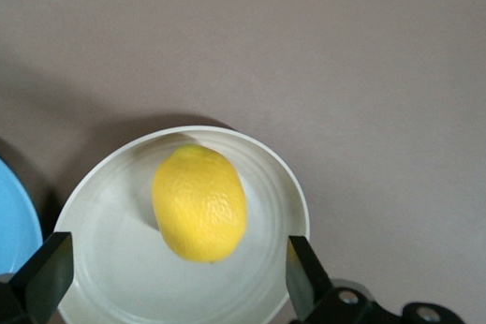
[request] in gripper frame, up/down to the beige plate @ column 108, row 285?
a) 3.1 in up b) 3.1 in down
[reply] b)
[request] Estimate how far from the lens the lemon @ column 198, row 203 is.
a) 15.2 in b) 9.3 in
[reply] b)
[request] how much further does the gripper need to advance to be level with the beige plate @ column 108, row 285
a) 12.9 in b) 7.4 in c) 4.2 in
[reply] c)
[request] Sideways distance, fingertips to the beige plate @ column 108, row 285?
a) 2.5 in to the right b) 2.5 in to the left
[reply] b)
